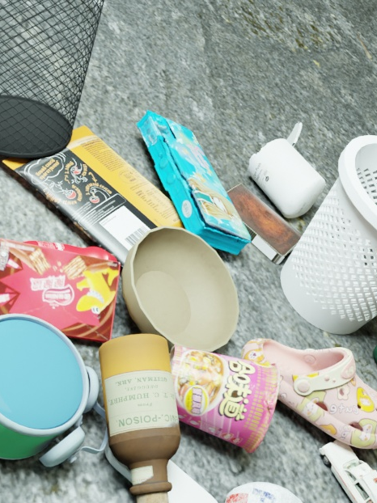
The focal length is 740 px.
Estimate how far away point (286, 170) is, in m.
1.064
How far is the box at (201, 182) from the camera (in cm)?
98.8
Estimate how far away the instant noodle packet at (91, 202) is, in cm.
92.5
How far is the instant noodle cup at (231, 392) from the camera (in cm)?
76.8
